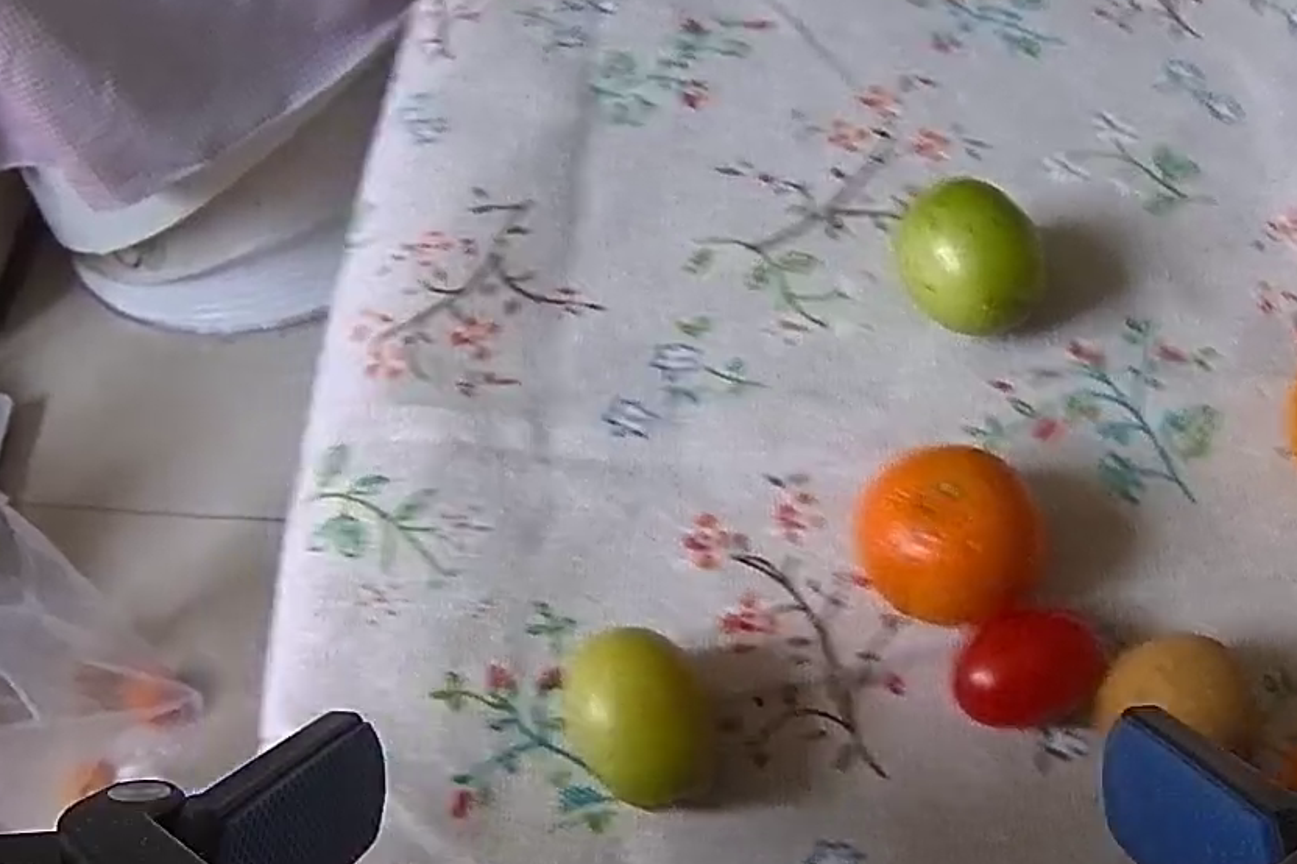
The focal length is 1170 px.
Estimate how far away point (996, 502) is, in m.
0.19
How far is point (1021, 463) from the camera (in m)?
0.22
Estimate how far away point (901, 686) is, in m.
0.20
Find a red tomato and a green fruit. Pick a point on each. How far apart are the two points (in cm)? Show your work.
Red tomato: at (1024, 671), depth ~ 18.6 cm
Green fruit: at (635, 713), depth ~ 18.2 cm
Gap across the image ~ 6.4 cm
Depth gap = 18.6 - 18.2 = 0.4 cm
Distance = sqrt(gap across the image**2 + depth gap**2) = sqrt(6.4**2 + 0.4**2) = 6.4 cm
